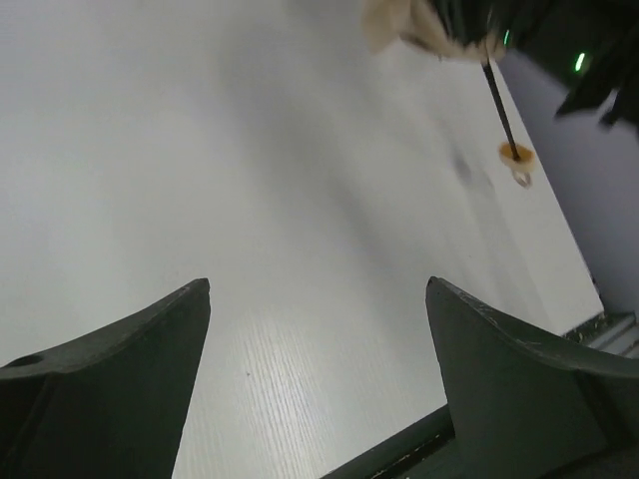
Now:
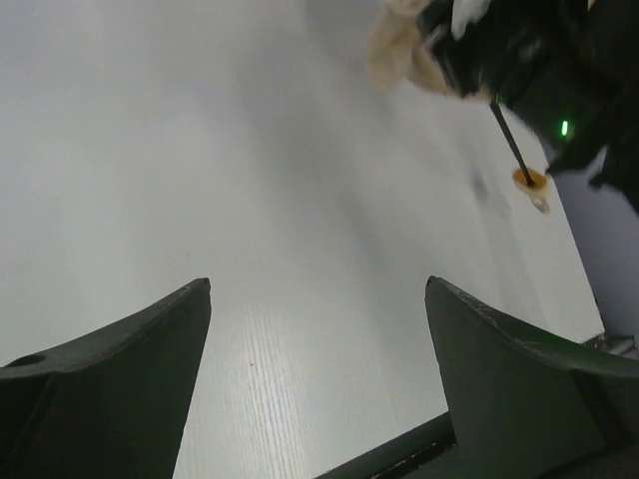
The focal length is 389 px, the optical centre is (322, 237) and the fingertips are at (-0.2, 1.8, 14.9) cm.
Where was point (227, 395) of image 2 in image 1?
[226, 405]
